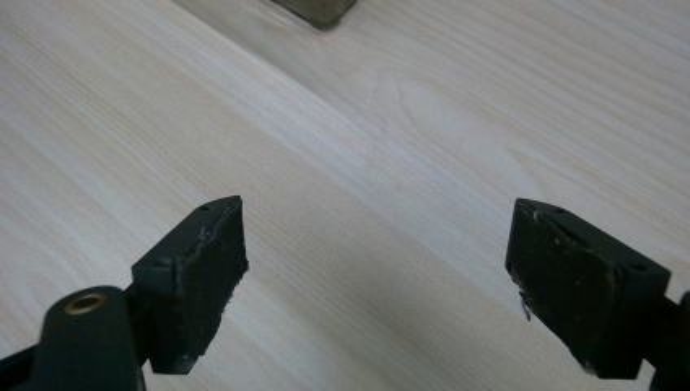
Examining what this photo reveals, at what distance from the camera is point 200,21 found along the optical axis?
0.21 metres

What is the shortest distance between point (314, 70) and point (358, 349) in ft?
0.48

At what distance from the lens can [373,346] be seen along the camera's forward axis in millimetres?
155

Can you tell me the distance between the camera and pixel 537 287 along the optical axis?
8.3 cm

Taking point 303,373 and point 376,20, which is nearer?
point 303,373

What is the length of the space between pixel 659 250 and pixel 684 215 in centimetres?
2.3

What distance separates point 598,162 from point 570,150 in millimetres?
15

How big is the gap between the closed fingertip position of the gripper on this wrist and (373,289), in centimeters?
6.3

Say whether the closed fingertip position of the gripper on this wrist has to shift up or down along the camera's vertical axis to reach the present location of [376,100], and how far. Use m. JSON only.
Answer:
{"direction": "up", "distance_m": 0.058}

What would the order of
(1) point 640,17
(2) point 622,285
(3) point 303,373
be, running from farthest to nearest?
1. (1) point 640,17
2. (3) point 303,373
3. (2) point 622,285

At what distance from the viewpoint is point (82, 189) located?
0.590ft

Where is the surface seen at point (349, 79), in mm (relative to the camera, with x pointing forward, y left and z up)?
(198, -3, 65)

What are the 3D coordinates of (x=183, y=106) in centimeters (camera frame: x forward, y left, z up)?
(19.4, 8.9, 4.9)

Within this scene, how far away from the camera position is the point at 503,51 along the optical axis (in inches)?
7.98

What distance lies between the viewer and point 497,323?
15.8 cm

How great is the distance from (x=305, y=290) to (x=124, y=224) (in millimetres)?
96

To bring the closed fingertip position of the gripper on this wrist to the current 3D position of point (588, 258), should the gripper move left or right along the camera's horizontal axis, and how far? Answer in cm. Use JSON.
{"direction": "right", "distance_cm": 3.8}

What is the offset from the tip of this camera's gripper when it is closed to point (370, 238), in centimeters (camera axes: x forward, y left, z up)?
(5.8, -0.4, -1.4)

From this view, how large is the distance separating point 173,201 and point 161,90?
2.64 inches

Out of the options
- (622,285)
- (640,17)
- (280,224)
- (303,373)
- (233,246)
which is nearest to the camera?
(622,285)

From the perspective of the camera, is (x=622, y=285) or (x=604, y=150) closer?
(x=622, y=285)

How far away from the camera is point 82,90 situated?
0.651ft

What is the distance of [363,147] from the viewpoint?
18.5 cm

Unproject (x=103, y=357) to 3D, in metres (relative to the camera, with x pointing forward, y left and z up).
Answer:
(0.051, 0.035, -0.023)

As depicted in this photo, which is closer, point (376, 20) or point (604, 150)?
point (604, 150)

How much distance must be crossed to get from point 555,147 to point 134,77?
0.23 metres

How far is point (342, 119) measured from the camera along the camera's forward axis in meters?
0.19
